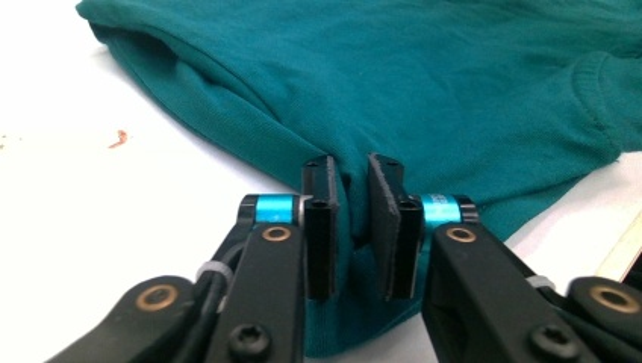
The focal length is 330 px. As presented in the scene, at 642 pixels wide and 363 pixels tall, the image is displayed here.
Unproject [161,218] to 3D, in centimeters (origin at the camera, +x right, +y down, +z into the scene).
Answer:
(-5.3, 1.2, 10.9)

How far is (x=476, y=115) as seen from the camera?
13.6cm

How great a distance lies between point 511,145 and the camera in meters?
0.117

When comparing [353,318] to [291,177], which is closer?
[353,318]

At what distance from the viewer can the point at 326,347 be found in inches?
3.01

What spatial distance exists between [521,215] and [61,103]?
0.188 meters

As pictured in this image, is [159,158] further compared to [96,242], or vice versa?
[159,158]

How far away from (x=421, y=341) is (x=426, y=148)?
6.5 centimetres

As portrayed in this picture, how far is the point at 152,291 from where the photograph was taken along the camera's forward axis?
57 mm

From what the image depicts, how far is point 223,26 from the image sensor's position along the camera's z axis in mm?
161

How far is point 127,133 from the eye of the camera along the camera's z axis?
134 mm

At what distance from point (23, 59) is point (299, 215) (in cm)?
18.3

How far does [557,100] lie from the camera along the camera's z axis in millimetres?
137

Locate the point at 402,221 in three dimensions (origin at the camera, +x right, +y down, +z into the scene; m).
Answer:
(0.018, 0.009, 0.074)

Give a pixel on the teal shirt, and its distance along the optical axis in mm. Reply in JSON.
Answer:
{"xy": [424, 83], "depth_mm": 155}

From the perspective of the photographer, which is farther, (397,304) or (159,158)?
(159,158)

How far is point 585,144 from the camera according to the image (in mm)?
116

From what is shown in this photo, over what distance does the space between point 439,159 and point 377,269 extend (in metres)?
0.048
